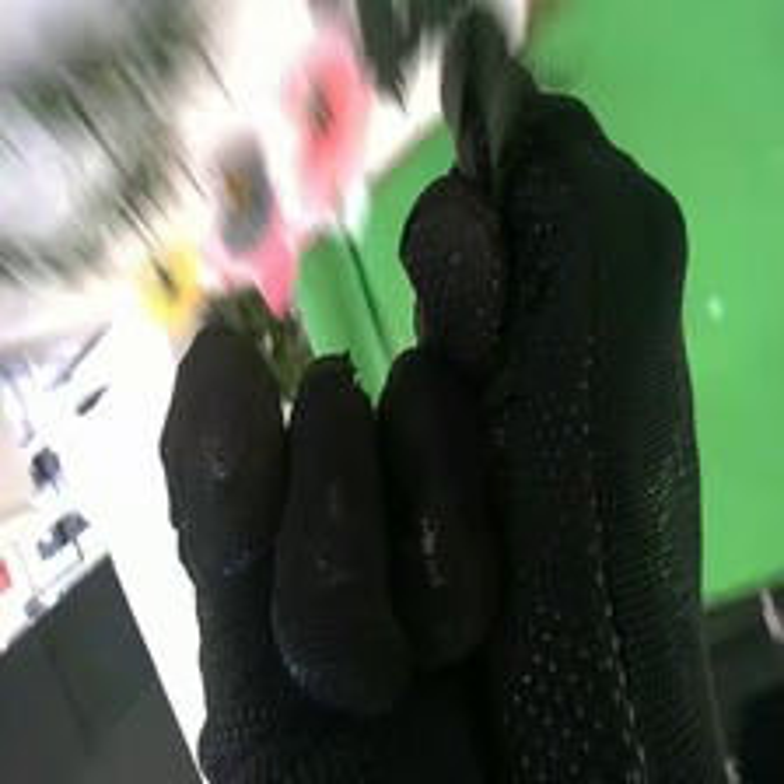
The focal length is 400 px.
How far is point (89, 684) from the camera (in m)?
0.63
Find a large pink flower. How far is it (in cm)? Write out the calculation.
Pixel: (327, 96)
Edge pixels: (299, 127), (368, 114)
Size in pixels = sqrt((368 - 299)^2 + (127 - 114)^2) = 70 px
Real size: about 3.8 cm
Depth = focal length * real size / size in pixels = 400 * 3.8 / 70 = 21.7 cm
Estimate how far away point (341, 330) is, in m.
1.41
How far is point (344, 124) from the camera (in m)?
0.20
